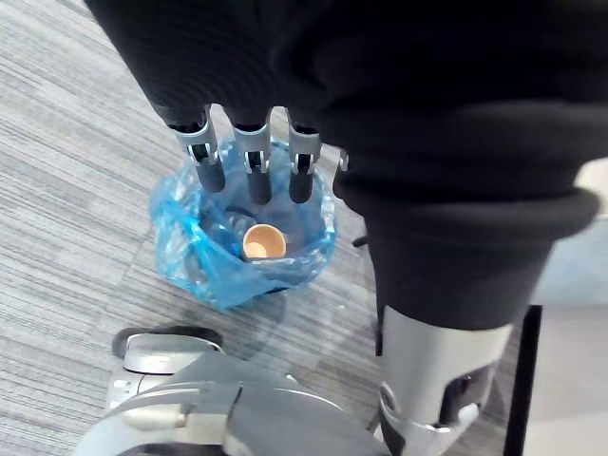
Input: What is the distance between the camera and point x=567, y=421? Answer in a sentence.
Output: The distance from the camera to point x=567, y=421 is 27.7 inches.
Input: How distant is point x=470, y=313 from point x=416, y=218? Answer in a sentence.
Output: Between point x=416, y=218 and point x=470, y=313, the distance is 1.4 inches.
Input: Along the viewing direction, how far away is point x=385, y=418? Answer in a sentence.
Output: Point x=385, y=418 has a depth from the camera of 5.0 inches.
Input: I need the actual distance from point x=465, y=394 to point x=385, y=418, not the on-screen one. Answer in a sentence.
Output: Taking depth into account, point x=465, y=394 and point x=385, y=418 are 1.6 inches apart.
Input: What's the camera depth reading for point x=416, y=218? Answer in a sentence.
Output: Seen from the camera, point x=416, y=218 lies at a depth of 2.4 inches.
